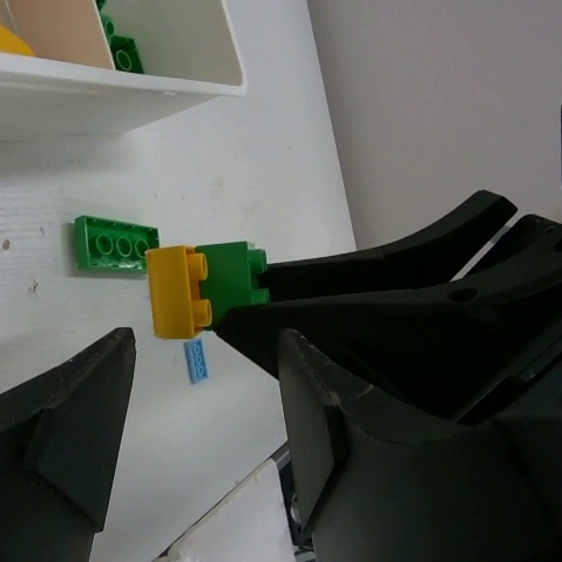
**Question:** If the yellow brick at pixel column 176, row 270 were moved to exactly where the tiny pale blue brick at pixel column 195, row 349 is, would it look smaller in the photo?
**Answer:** yes

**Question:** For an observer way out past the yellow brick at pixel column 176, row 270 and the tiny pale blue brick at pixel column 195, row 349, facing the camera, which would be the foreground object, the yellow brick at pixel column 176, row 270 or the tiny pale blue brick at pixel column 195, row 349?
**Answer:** the tiny pale blue brick

